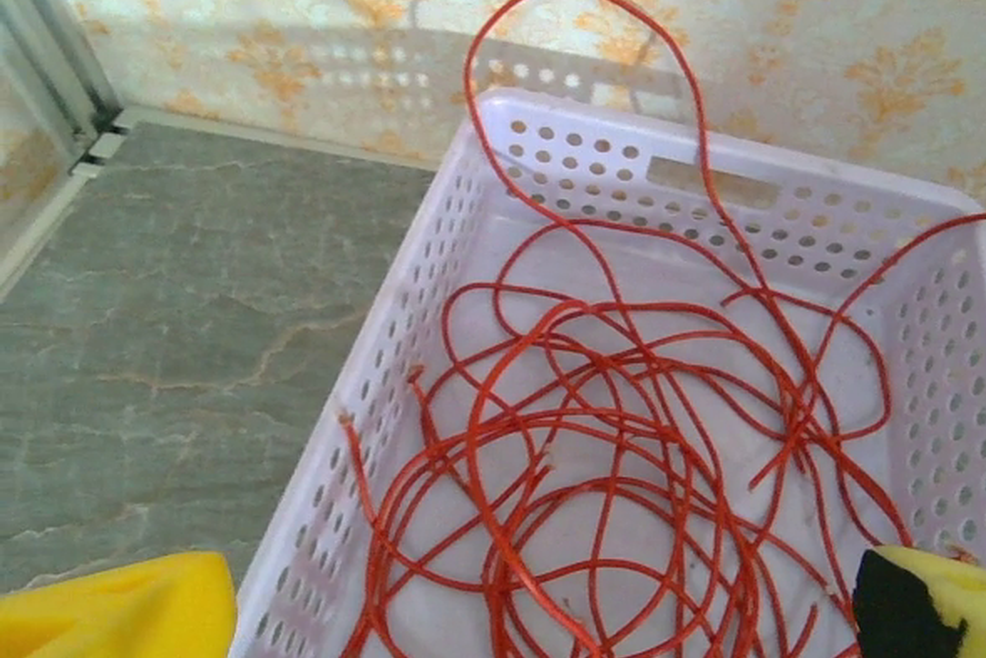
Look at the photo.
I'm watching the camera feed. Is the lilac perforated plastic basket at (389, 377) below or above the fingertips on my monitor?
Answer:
Above.
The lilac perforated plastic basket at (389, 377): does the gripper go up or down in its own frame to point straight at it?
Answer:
Down.
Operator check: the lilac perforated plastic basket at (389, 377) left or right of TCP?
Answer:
Left.
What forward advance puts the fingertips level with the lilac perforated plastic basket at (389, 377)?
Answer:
173 mm.
